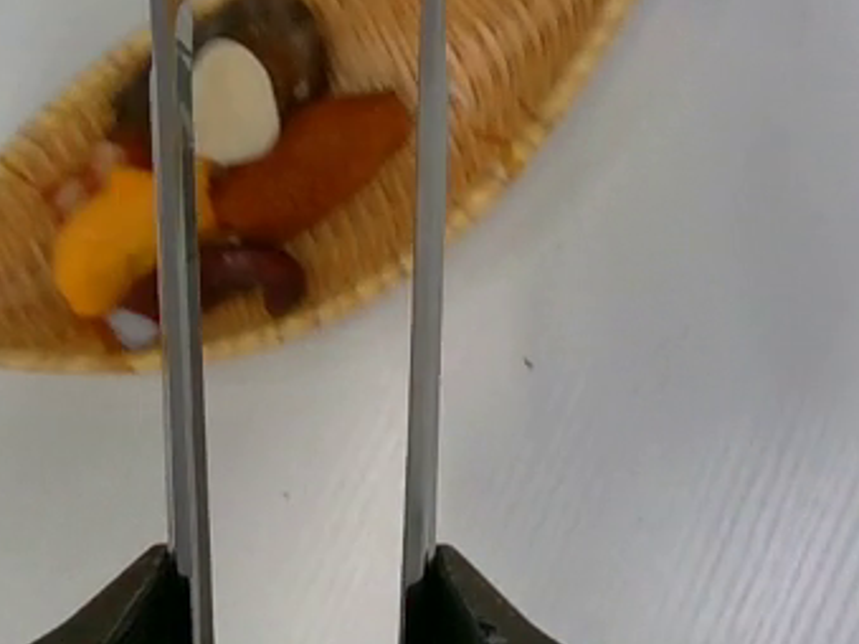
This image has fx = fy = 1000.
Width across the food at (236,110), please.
25 mm
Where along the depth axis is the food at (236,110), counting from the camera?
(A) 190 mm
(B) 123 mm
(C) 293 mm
(C) 293 mm
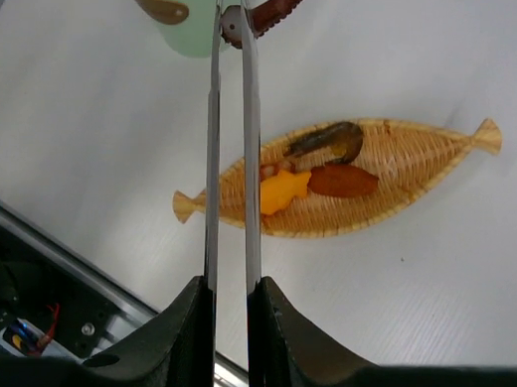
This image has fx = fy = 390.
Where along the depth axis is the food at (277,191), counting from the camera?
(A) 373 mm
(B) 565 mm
(A) 373 mm
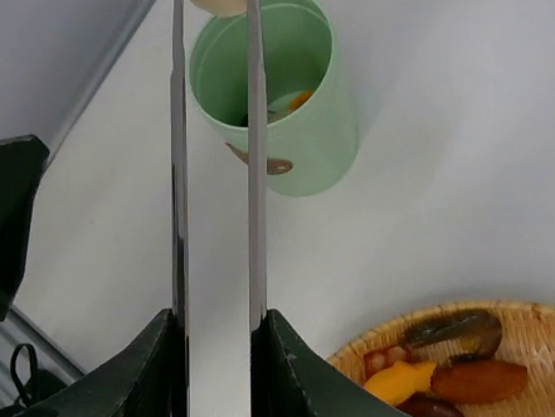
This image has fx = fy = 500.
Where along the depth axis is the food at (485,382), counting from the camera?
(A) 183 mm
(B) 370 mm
(B) 370 mm
